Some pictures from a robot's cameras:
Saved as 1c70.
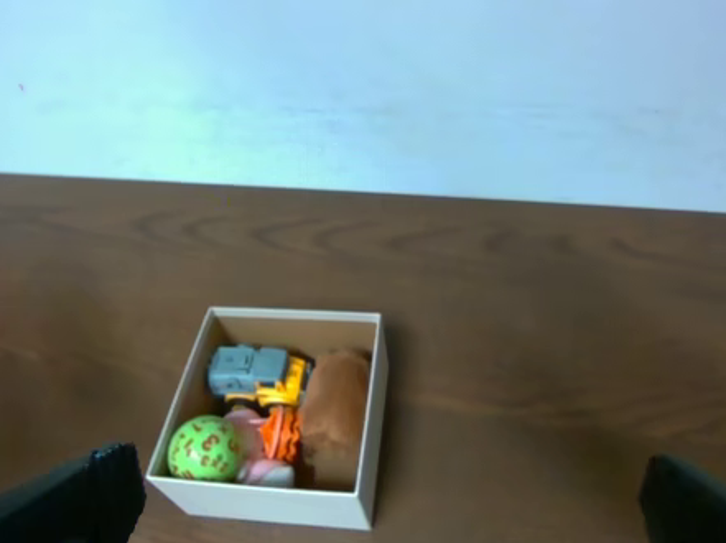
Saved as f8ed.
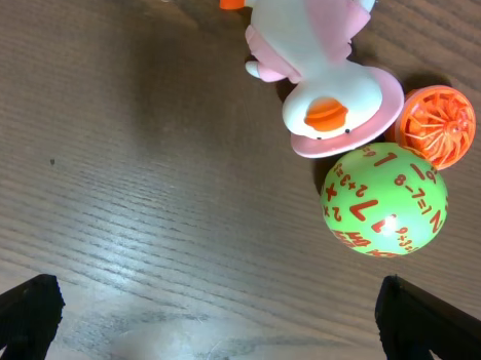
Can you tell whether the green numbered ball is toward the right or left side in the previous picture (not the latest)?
Left.
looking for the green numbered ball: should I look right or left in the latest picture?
Right.
